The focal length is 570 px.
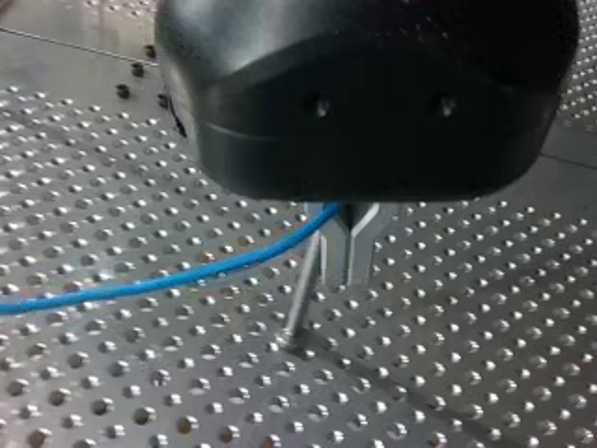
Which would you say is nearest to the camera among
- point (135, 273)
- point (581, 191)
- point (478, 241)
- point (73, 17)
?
point (135, 273)

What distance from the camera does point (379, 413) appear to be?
0.284 meters

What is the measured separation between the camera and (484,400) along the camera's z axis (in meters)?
0.299

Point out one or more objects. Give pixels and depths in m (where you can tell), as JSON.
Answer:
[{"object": "cable", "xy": [137, 288]}, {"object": "post", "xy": [303, 288], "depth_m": 0.272}]

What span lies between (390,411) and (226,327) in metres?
0.096

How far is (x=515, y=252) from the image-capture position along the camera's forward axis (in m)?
0.379

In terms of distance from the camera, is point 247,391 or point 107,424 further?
point 247,391

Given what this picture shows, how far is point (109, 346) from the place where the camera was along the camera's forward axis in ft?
0.941

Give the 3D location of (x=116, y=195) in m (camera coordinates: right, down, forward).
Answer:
(-0.113, -0.018, 0.354)

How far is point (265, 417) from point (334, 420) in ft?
0.112

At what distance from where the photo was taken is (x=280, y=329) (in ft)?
1.008

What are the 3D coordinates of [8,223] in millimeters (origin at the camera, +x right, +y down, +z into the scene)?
(-165, 0, 326)

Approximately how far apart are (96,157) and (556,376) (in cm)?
31.1

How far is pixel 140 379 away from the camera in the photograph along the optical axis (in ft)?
0.903

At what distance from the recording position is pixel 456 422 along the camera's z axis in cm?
28.9

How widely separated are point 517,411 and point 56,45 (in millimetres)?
418

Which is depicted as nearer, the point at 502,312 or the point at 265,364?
the point at 265,364

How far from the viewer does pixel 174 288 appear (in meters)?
0.314
